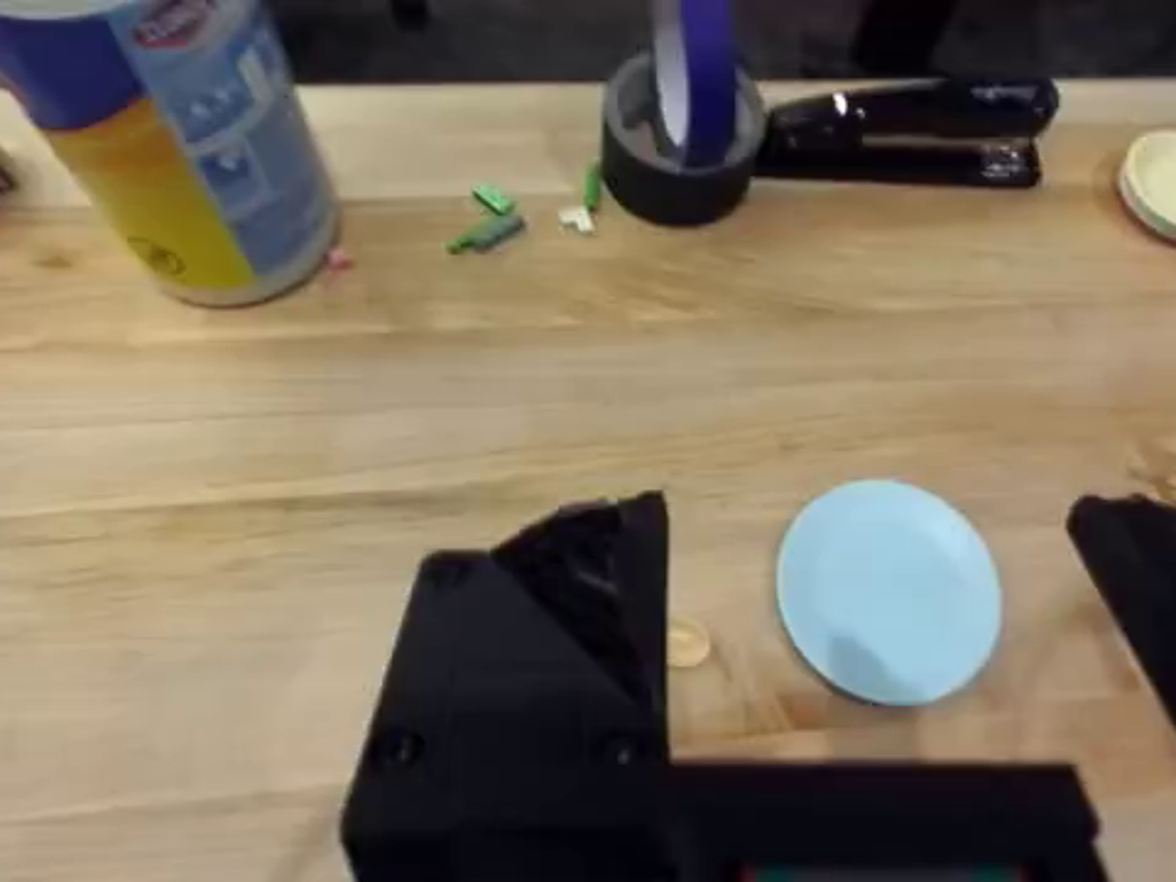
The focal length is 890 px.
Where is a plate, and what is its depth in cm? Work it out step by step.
Pixel: (885, 574)
Endpoints: (889, 481), (889, 704)
Size in pixels = 704 - 481 = 223 px
Physical size: about 11.4 cm
Distance = focal length * physical size / size in pixels = 890 * 11.4 / 223 = 45.5 cm
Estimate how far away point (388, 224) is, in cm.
51.5
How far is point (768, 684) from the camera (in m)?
0.432
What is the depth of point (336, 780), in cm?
39.6
